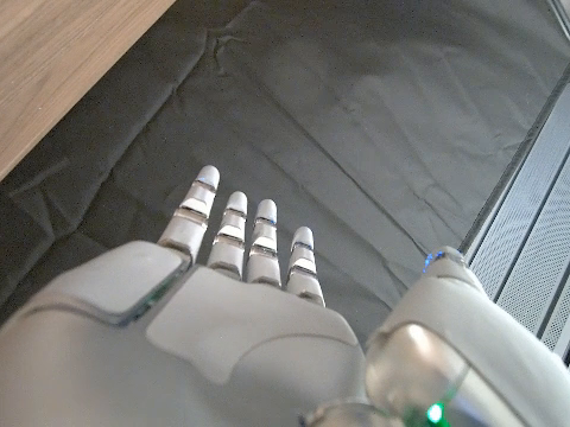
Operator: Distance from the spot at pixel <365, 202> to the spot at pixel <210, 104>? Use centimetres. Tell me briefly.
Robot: Close to 33.0 cm.
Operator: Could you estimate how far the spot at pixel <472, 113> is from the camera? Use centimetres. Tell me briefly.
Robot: 63.2 cm from the camera.
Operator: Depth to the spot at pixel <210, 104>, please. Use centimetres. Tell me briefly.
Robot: It's roughly 44.4 cm from the lens.
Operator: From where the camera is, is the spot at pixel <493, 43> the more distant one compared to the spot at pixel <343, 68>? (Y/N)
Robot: Y
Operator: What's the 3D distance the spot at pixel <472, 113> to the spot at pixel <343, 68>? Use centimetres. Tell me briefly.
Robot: ~33.8 cm
